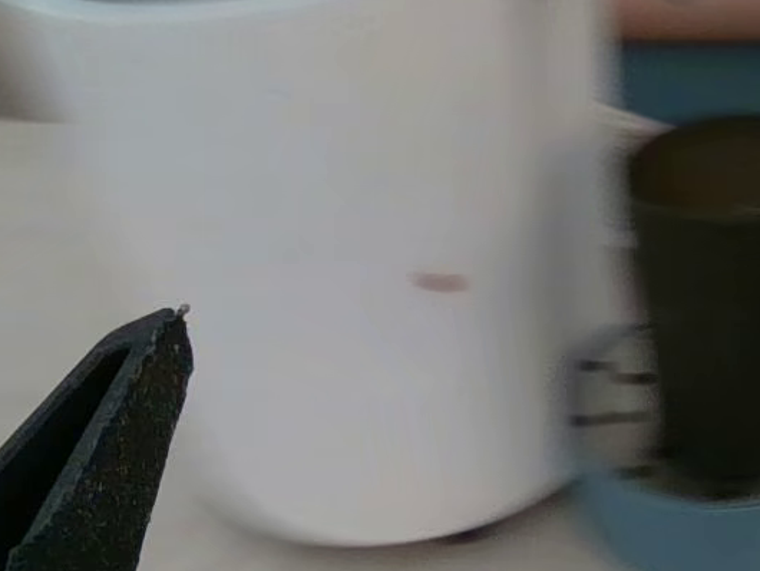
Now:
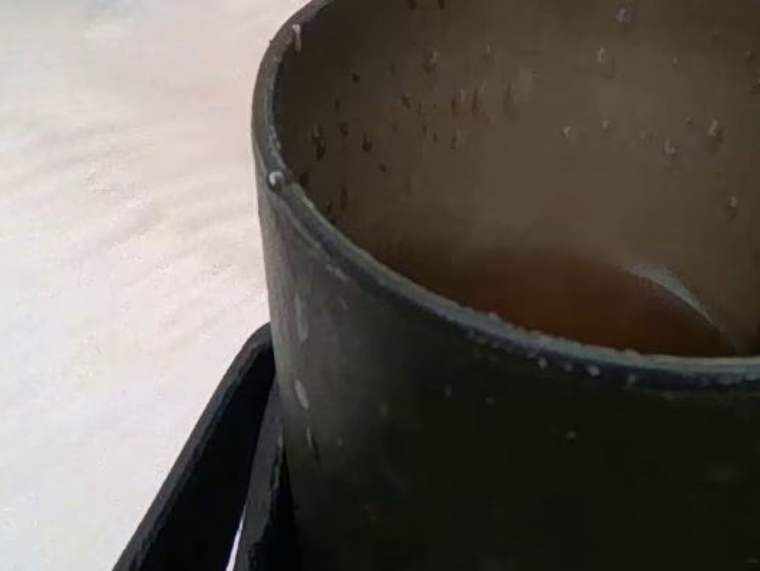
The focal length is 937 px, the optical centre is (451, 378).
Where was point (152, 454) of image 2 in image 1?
out of view
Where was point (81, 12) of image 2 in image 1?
out of view
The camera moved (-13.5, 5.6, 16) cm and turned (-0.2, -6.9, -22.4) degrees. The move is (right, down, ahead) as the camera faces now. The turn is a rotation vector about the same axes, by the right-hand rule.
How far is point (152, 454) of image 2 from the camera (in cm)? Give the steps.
Same point in image 1: out of view, so can't triangulate
Estimated depth ≈ 23.6 cm
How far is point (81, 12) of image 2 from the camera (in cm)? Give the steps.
Same point in image 1: out of view, so can't triangulate
Estimated depth ≈ 49.4 cm
